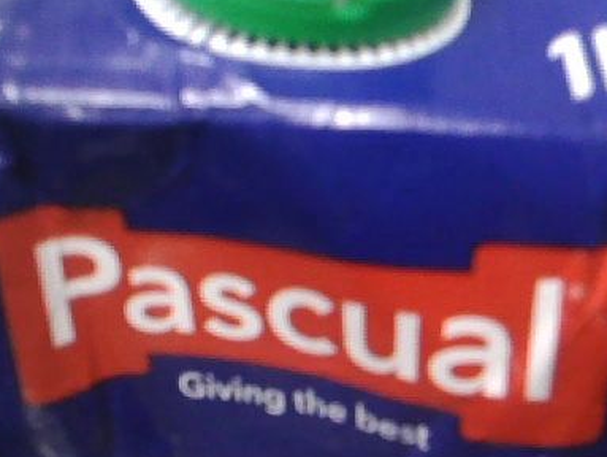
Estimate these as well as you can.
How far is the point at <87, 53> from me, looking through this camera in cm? 6.1 centimetres
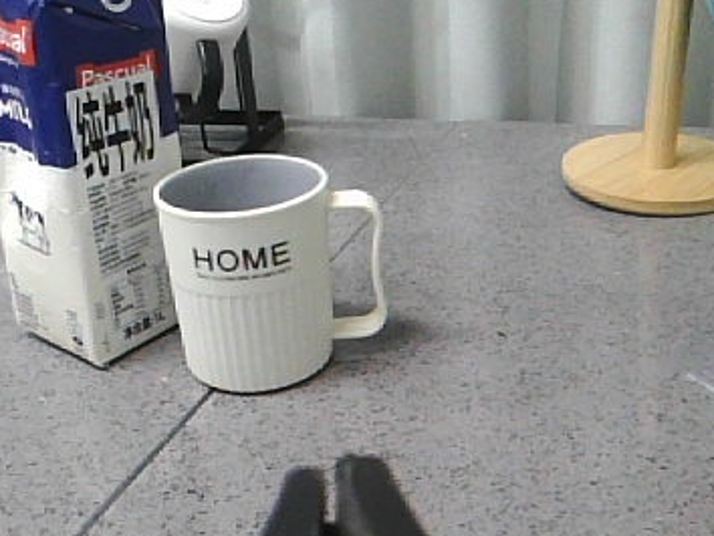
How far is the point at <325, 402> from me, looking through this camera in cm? 47.1 centimetres
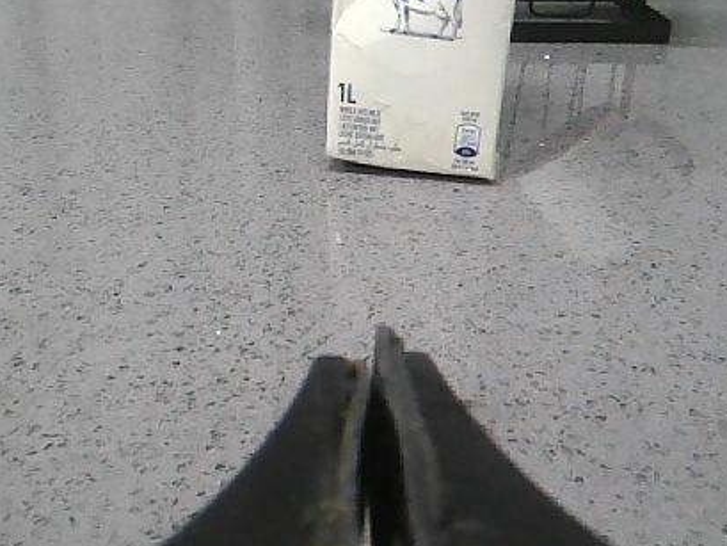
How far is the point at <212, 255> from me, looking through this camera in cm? 31.3 centimetres
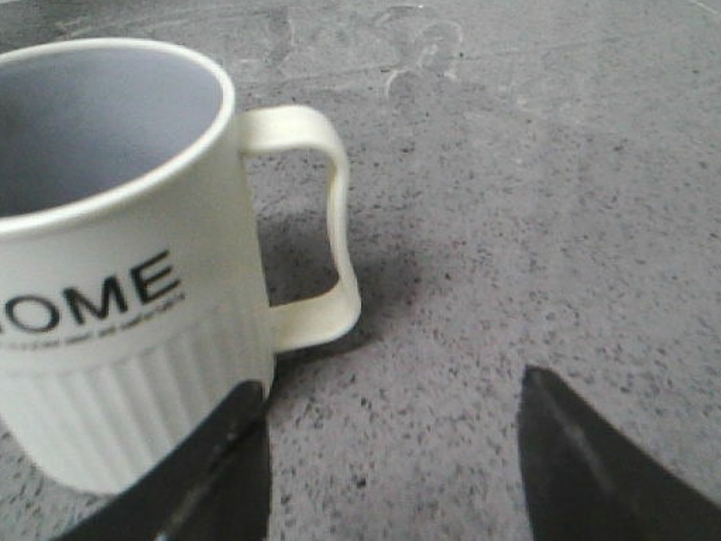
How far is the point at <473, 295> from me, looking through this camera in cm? 24.8 centimetres
